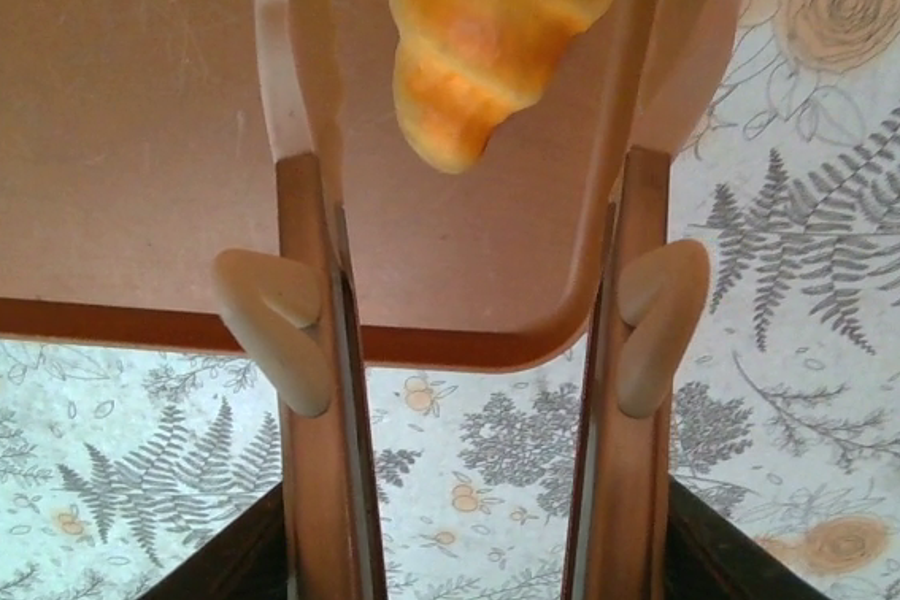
which way to nudge the arm for the tray near (115,157), left or right
A. right
B. left
Answer:
B
how far forward along the tool axis is the tray near (115,157) relative to the finger tips
A. 123 mm
B. 61 mm
C. 247 mm
Answer:
A
How far above or below the gripper's pointing line is the tray near (115,157) in the wrist camera image?
A. 24 mm up
B. 24 mm down
Answer:
A
